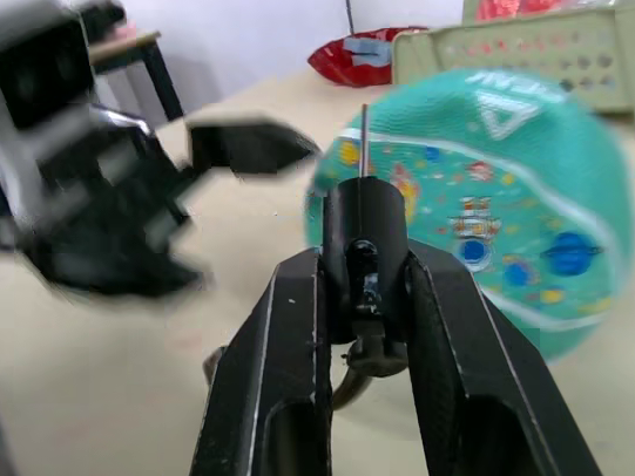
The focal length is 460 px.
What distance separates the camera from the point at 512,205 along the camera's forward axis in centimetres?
22.1

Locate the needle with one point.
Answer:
(364,140)

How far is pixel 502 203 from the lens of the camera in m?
0.224

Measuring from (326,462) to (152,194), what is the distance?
16.7 cm

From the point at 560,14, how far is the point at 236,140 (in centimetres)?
39.4

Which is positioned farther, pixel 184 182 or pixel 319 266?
pixel 184 182

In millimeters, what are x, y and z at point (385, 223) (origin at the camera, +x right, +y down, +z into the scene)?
(14, -3, 92)

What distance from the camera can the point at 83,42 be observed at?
0.588 feet

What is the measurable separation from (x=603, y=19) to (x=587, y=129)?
30.6 cm

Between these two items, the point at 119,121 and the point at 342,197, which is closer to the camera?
the point at 342,197

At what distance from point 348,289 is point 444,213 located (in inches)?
6.57

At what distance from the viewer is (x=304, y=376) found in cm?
6.3

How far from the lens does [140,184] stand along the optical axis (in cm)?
20.1

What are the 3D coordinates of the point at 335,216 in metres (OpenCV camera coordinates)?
(0.004, -0.005, 0.096)

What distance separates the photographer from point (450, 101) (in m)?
0.238

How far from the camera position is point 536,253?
211 mm

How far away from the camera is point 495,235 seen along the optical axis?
0.224 metres

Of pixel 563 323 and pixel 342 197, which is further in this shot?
pixel 563 323
